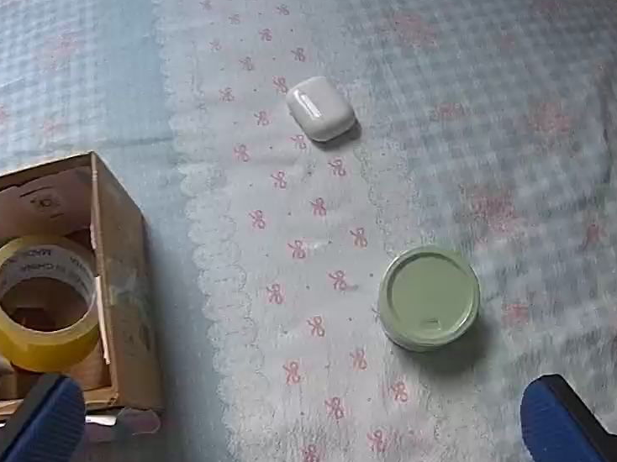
What's the minimum gripper opening that fits around the jar?
a. 1.3 in b. 2.7 in
Answer: b
Hey, which is nearer the camera, the bed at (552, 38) or the jar?
a. the jar b. the bed
Answer: a
Estimate the real-world distance between the bed and the jar at (428, 300).
a. 12.0 in b. 5.9 in
Answer: a
